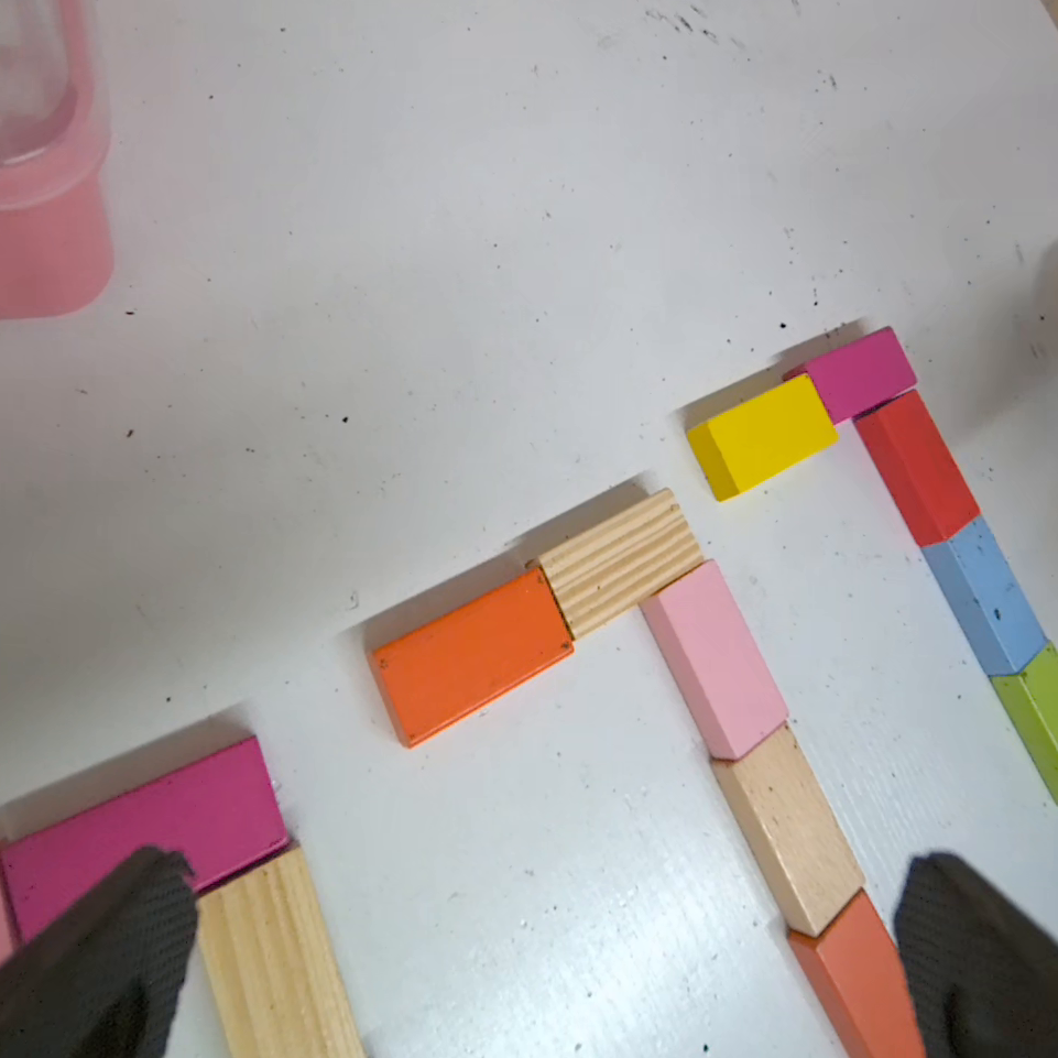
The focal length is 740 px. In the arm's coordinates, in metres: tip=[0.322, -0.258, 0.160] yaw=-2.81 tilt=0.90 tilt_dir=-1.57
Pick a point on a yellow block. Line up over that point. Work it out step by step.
Yellow block: pixel (770, 433)
Where the gripper would land: (367, 824)
Offset right in the picture ≈ 0.144 m
Offset up in the picture ≈ 0.132 m
Picture right, in the arm's axes = (cos(yaw), sin(yaw)) = (cos(-2.81), sin(-2.81)) = (-0.946, -0.326)
Picture up, in the arm's axes = (-sin(yaw), cos(yaw)) = (0.326, -0.946)
Move = offset right × picture right + offset up × picture up = 0.144 × (-0.946, -0.326) + 0.132 × (0.326, -0.946) = (-0.093, -0.172) m
Goal = tip + move = (0.322, -0.258) + (-0.093, -0.172) = (0.229, -0.430) m
Distance to move = √((-0.093)² + (-0.172)²) = 0.196 m
Already lined up (within 0.02 m)? 0.196 ≥ 0.02, so no
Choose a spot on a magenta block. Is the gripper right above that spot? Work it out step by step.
Magenta block: pixel (205, 814)
Where the gripper would land: (367, 824)
Offset right in the picture ≈ -0.044 m
Offset up in the picture ≈ 0.004 m
Picture right, in the arm's axes = (cos(yaw), sin(yaw)) = (cos(-2.81), sin(-2.81)) = (-0.946, -0.326)
Picture up, in the arm's axes = (-sin(yaw), cos(yaw)) = (0.326, -0.946)
Move = offset right × picture right + offset up × picture up = -0.044 × (-0.946, -0.326) + 0.004 × (0.326, -0.946) = (0.043, 0.011) m
Goal = tip + move = (0.322, -0.258) + (0.043, 0.011) = (0.365, -0.247) m
Distance to move = √(0.043² + 0.011²) = 0.044 m
Lined up (within 0.02 m)? 0.044 ≥ 0.02, so no
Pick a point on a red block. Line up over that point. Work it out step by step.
Red block: pixel (902, 437)
Where the gripper would land: (367, 824)
Offset right in the picture ≈ 0.218 m
Offset up in the picture ≈ 0.144 m
Picture right, in the arm's axes = (cos(yaw), sin(yaw)) = (cos(-2.81), sin(-2.81)) = (-0.946, -0.326)
Picture up, in the arm's axes = (-sin(yaw), cos(yaw)) = (0.326, -0.946)
Move = offset right × picture right + offset up × picture up = 0.218 × (-0.946, -0.326) + 0.144 × (0.326, -0.946) = (-0.159, -0.207) m
Goal = tip + move = (0.322, -0.258) + (-0.159, -0.207) = (0.163, -0.465) m
Distance to move = √((-0.159)² + (-0.207)²) = 0.261 m
Already lined up (within 0.02 m)? 0.261 ≥ 0.02, so no
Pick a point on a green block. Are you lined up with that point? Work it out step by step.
Green block: pixel (1042, 699)
Where the gripper would land: (367, 824)
Offset right in the picture ≈ 0.280 m
Offset up in the picture ≈ 0.041 m
Picture right, in the arm's axes = (cos(yaw), sin(yaw)) = (cos(-2.81), sin(-2.81)) = (-0.946, -0.326)
Picture up, in the arm's axes = (-sin(yaw), cos(yaw)) = (0.326, -0.946)
Move = offset right × picture right + offset up × picture up = 0.280 × (-0.946, -0.326) + 0.041 × (0.326, -0.946) = (-0.252, -0.130) m
Goal = tip + move = (0.322, -0.258) + (-0.252, -0.130) = (0.070, -0.388) m
Distance to move = √((-0.252)² + (-0.130)²) = 0.284 m
Lined up (within 0.02 m)? 0.284 ≥ 0.02, so no
